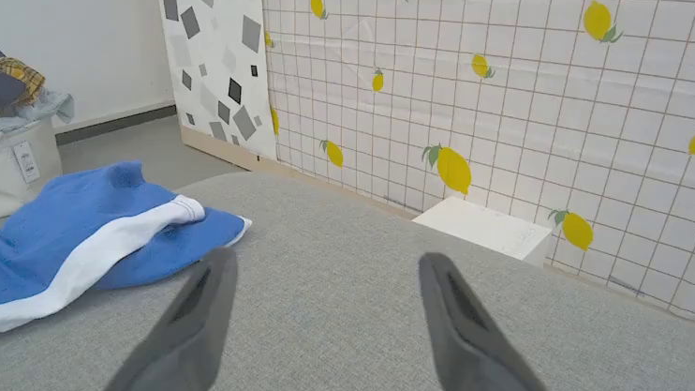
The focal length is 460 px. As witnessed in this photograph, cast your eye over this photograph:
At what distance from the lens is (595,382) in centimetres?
28.3

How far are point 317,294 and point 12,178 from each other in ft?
4.12

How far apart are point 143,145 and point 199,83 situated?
0.44m

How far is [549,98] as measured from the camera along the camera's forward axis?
81.3 centimetres

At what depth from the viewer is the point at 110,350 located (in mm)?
303

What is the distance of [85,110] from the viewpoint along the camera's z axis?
177.3cm

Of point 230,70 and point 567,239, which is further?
point 230,70

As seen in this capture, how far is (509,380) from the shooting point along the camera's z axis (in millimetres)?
75

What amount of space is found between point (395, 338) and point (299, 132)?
998 mm

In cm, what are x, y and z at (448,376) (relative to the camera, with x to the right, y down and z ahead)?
(1.9, 3.4, 8.6)

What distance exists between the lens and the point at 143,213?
1.231 ft

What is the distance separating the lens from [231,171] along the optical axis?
4.906 feet

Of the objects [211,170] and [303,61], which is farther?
[211,170]

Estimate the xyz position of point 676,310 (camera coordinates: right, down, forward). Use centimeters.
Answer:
(53.9, 19.0, 78.2)

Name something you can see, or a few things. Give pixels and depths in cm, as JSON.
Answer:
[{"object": "garment", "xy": [58, 250], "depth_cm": 33.6}]

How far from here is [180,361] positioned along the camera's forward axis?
7.7 cm

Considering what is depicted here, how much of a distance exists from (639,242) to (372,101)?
57.8cm

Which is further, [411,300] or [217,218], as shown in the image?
[217,218]
